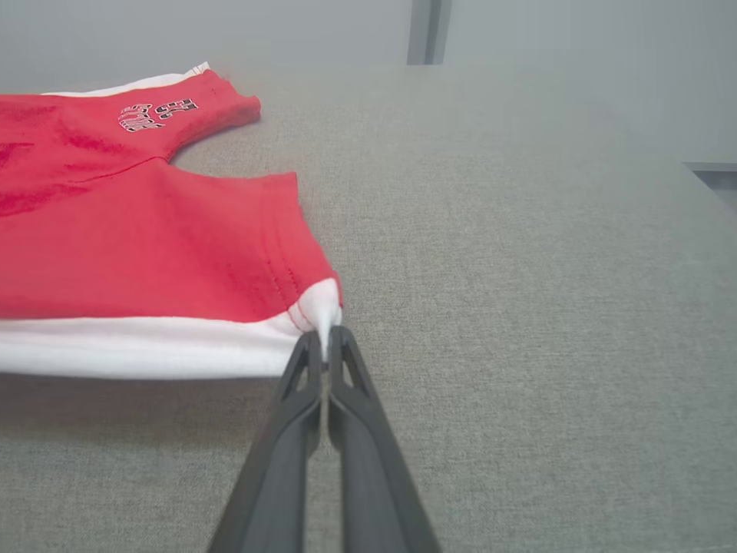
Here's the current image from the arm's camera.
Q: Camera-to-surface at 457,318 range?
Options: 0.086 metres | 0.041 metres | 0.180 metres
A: 0.180 metres
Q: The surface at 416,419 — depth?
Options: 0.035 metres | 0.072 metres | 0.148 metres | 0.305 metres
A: 0.148 metres
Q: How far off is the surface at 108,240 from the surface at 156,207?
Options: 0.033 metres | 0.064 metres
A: 0.033 metres
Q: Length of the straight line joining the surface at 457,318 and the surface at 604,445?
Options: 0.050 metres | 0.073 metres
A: 0.073 metres
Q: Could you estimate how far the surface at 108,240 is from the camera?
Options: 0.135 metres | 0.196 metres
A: 0.196 metres
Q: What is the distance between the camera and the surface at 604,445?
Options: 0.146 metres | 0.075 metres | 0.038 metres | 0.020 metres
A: 0.146 metres
